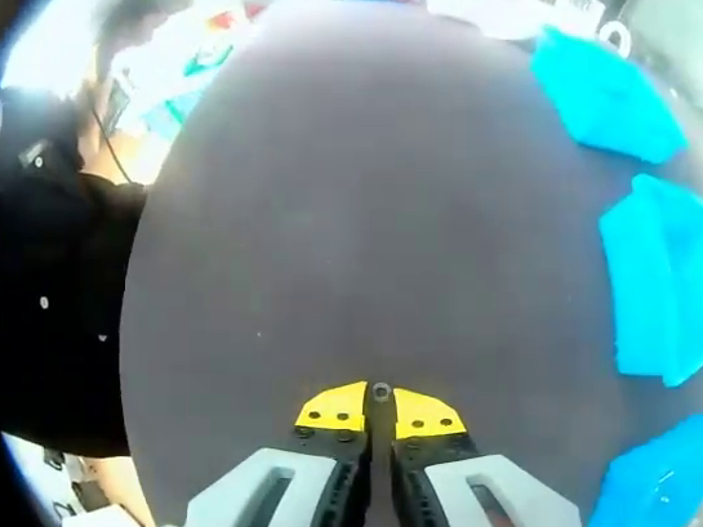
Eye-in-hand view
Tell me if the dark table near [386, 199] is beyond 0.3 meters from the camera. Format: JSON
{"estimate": false}

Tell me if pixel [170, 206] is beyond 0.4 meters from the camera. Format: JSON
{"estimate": false}

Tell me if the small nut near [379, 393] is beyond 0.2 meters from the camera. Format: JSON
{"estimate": false}

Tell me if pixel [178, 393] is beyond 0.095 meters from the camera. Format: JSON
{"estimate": true}

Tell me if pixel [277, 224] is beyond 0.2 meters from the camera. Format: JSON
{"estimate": false}

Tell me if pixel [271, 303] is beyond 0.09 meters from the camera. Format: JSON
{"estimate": true}

